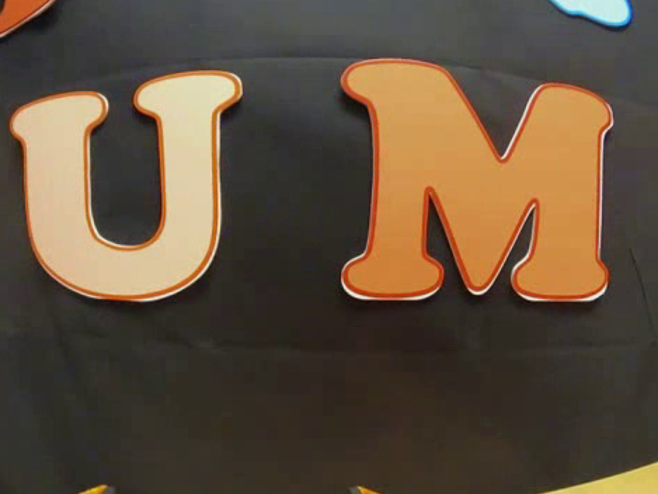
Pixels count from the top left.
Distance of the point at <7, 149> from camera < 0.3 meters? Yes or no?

no

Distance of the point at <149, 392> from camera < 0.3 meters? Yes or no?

no

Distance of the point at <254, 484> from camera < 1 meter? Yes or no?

yes

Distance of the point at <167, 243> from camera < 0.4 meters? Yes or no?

no

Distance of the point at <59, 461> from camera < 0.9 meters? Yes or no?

yes

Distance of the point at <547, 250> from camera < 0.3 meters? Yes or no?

no

